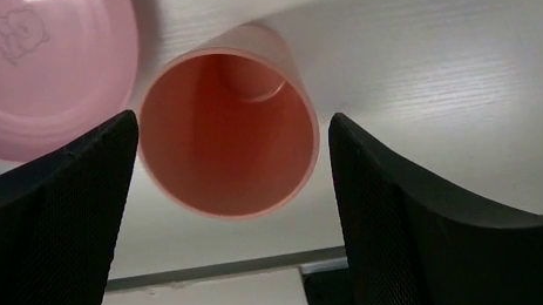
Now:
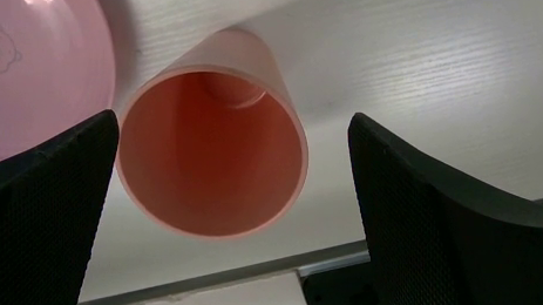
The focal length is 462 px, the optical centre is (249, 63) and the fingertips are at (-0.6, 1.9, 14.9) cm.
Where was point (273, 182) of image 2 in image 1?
[283, 169]
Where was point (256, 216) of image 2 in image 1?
[264, 199]
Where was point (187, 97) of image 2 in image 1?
[206, 81]
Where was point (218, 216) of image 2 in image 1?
[228, 196]
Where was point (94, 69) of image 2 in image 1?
[118, 55]
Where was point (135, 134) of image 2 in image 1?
[155, 113]
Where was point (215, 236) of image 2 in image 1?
[224, 214]
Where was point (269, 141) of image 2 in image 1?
[281, 132]
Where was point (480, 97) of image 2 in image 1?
[492, 108]
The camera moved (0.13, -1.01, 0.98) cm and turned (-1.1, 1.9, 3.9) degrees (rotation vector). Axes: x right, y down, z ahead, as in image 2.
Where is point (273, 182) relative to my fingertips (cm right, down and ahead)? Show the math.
In image 1: (283, 169)
Lens distortion: small
Corrected for the turn = (283, 169) rotated by (1.1, -1.9, -3.9) degrees = (274, 157)
Parallax in y = 157 - 182 = -25 px
Pixels from centre = 157 - 63 = 94 px
Depth = (focal length · move down - pixels from centre · move ahead) / parallax = (462 · (-1.01) - 94 · 0.98) / (-25) = (-466.62 - 92.12) / (-25) = -558.74 / (-25) = 22.3 cm
Right of the camera = (x - centre x) · depth / focal length = (273 - 249) · 22.3 / 462 = 1.2 cm
Down from the camera = (y - centre y) · depth / focal length = (182 - 63) · 22.3 / 462 = 5.7 cm
Offset = (right, down, depth) - fingertips = (1.2, 5.7, 22.3) - (-0.6, 1.9, 14.9) = (1.8, 3.8, 7.4) cm
Would closing now pinch that exact spot? no
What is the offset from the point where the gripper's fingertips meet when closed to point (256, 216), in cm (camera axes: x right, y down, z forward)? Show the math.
In image 1: (264, 199)
Lens distortion: small
Corrected for the turn = (264, 199) rotated by (1.1, -1.9, -3.9) degrees = (258, 189)
Parallax in y = 189 - 216 = -27 px
Pixels from centre = 189 - 63 = 126 px
Depth = (focal length · move down - pixels from centre · move ahead) / parallax = (462 · (-1.01) - 126 · 0.98) / (-27) = (-466.62 - 123.48) / (-27) = -590.1 / (-27) = 21.9 cm
Right of the camera = (x - centre x) · depth / focal length = (256 - 249) · 21.9 / 462 = 0.3 cm
Down from the camera = (y - centre y) · depth / focal length = (216 - 63) · 21.9 / 462 = 7.3 cm
Offset = (right, down, depth) - fingertips = (0.3, 7.3, 21.9) - (-0.6, 1.9, 14.9) = (0.9, 5.4, 7.0) cm
Would closing now pinch that exact spot? no
